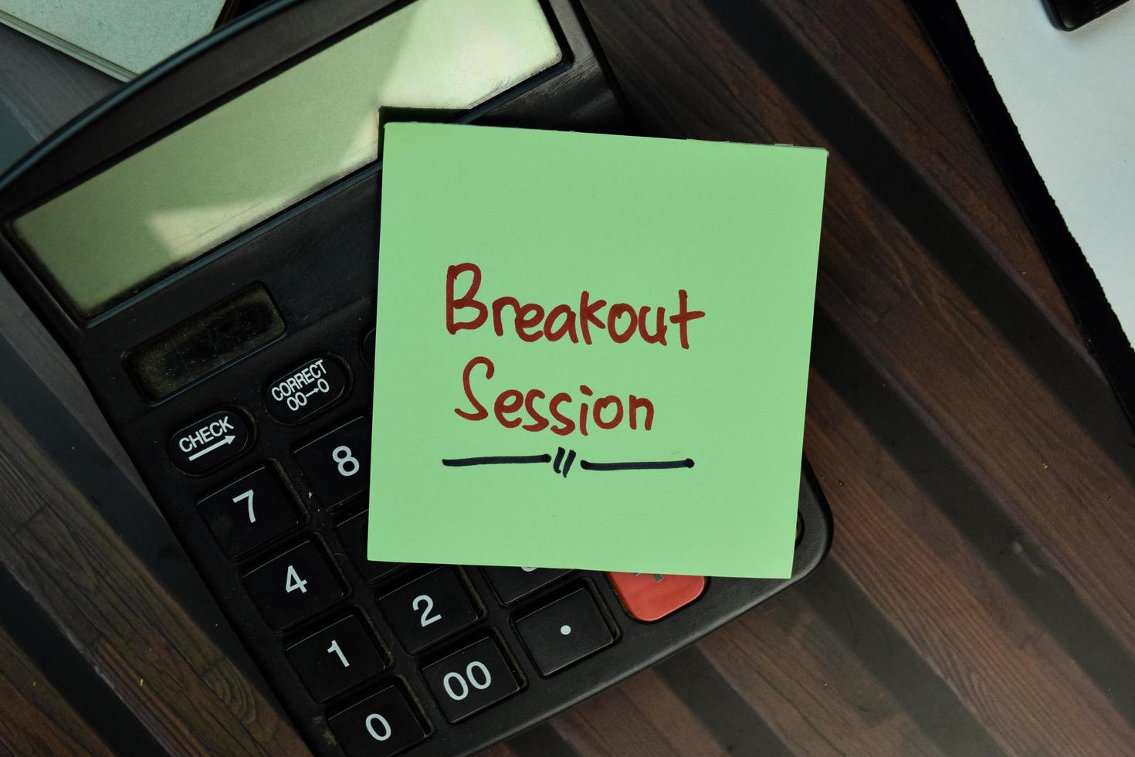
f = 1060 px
Operator: Is the number key 1 at (336, 658)'s width under 3 centimetres?
Options: Yes | No
Robot: Yes
Operator: Do you know how wide the light green notebook at (593, 348) is?
Options: 9 centimetres | 28 centimetres | 16 centimetres | 5 centimetres
Robot: 9 centimetres
Operator: i need the depth for the black rectangular key at (249, 512)
Options: 12 centimetres | 19 centimetres | 45 centimetres | 29 centimetres
Robot: 19 centimetres
